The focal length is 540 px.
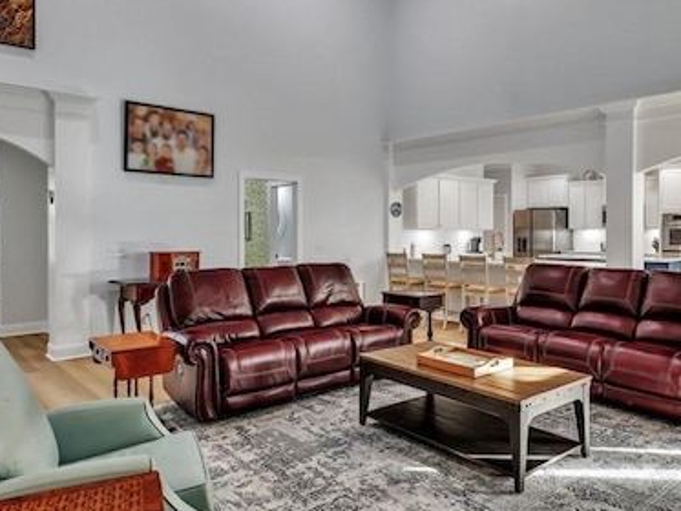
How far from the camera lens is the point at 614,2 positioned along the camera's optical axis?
18.2ft

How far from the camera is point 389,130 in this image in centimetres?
850

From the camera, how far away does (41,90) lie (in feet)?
18.4

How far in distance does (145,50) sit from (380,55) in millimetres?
3643

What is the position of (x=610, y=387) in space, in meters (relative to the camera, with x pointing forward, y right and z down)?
(3.78, 1.95, 0.95)

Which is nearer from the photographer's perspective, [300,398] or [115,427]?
[115,427]

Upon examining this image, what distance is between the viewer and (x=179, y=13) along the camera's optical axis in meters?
6.44

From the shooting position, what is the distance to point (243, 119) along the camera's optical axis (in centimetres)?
706

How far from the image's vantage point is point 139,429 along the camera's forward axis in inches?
89.6

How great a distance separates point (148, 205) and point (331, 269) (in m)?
2.49

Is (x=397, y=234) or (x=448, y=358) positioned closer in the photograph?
(x=448, y=358)

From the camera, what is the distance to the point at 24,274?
23.9 feet

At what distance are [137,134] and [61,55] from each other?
1022mm

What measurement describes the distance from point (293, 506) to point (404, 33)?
7306mm

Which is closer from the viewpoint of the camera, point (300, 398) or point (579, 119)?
point (300, 398)

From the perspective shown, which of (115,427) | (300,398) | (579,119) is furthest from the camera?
(579,119)

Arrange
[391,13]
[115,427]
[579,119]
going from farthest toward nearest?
[391,13], [579,119], [115,427]

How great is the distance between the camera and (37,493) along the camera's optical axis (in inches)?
57.6

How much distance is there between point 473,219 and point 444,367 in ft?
22.7

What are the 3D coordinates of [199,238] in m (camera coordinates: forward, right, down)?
(6.77, -1.68, -0.22)

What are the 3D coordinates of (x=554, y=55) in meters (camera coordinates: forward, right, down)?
(6.08, 2.52, -2.35)

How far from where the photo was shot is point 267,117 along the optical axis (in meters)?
7.27

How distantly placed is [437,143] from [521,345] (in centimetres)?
437
